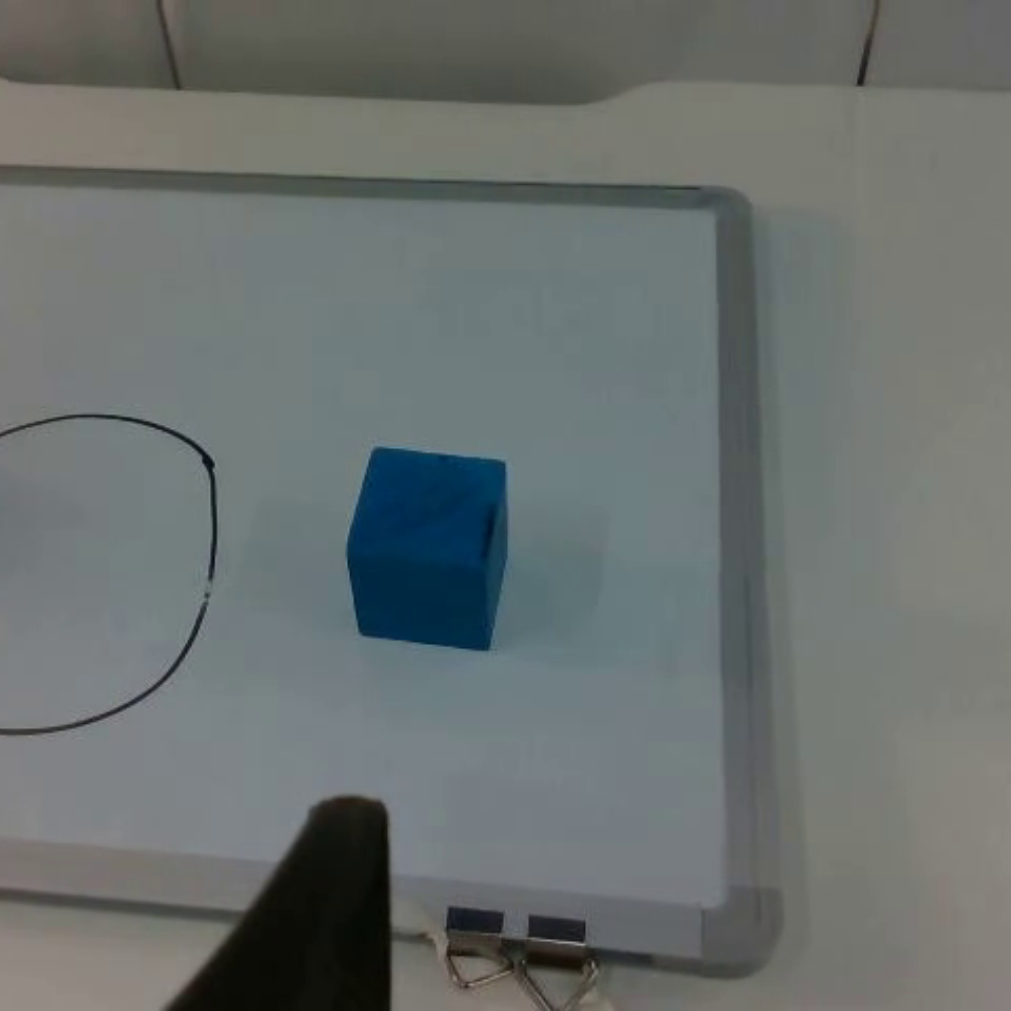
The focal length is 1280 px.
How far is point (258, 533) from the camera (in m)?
0.509
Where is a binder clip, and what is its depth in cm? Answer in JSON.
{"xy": [508, 948], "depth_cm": 39.7}
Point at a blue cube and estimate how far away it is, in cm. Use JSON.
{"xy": [430, 546], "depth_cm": 43.1}
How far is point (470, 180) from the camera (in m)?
0.654
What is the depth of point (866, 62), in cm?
71.2
